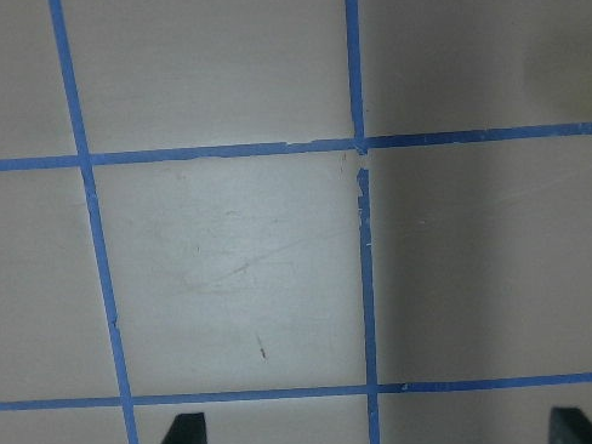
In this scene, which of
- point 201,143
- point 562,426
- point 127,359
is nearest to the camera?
point 562,426

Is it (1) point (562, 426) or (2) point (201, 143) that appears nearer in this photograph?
(1) point (562, 426)

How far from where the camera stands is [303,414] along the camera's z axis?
0.553m

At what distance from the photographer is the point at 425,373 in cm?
53.1

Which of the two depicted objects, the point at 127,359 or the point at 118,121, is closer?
the point at 118,121

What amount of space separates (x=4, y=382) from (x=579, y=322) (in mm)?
552

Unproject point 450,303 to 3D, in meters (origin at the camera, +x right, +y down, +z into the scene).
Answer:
(0.142, 0.075, 0.510)

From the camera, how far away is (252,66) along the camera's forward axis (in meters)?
0.466

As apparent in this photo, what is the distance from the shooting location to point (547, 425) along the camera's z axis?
0.538 meters

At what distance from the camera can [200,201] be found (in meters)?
0.501

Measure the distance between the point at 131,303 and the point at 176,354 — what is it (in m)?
0.065

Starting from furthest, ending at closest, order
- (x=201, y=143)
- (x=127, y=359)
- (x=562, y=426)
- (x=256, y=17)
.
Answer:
(x=127, y=359) → (x=201, y=143) → (x=256, y=17) → (x=562, y=426)

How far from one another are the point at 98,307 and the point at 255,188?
0.618 feet

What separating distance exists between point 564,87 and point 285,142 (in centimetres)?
23.6

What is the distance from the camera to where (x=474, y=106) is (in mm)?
461

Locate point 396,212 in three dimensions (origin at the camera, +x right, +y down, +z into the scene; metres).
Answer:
(0.088, -0.008, 0.491)

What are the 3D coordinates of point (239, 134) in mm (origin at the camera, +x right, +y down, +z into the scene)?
(-48, -75, 482)

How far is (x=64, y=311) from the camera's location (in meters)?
0.540

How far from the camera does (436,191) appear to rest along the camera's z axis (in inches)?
19.01

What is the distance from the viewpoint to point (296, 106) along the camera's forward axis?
1.549ft

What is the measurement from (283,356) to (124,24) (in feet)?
1.057

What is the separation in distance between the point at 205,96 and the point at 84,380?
11.85 inches

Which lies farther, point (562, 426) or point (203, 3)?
point (203, 3)
